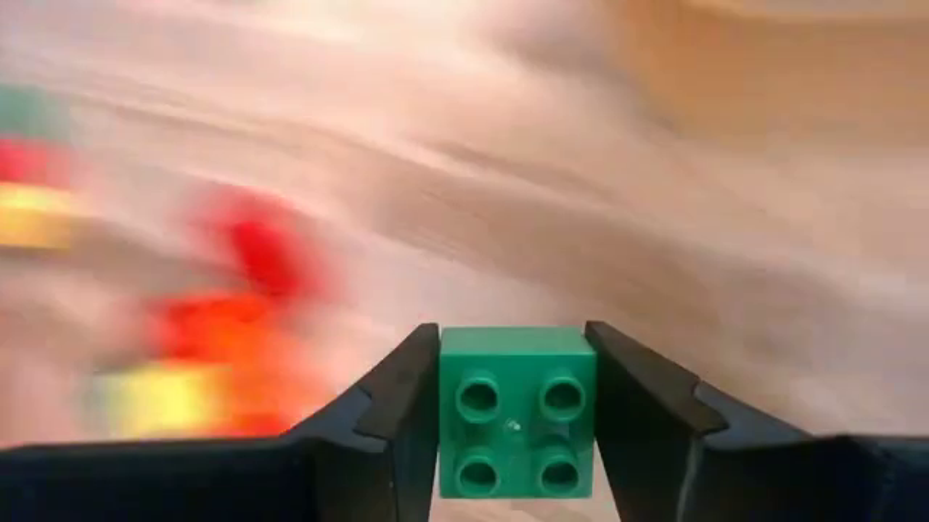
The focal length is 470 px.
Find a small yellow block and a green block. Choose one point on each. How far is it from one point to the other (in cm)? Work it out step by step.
Small yellow block: at (37, 208), depth ≈ 30.5 cm
Green block: at (31, 113), depth ≈ 31.6 cm
Offset in the image plane ≈ 6.7 cm
Depth offset = 31.6 - 30.5 = 1.1 cm
Straight-line distance = √(offset in the image plane² + depth offset²) = √(6.7² + 1.1²) = 6.8 cm
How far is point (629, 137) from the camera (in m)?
0.190
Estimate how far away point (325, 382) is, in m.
0.224
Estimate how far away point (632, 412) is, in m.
0.077
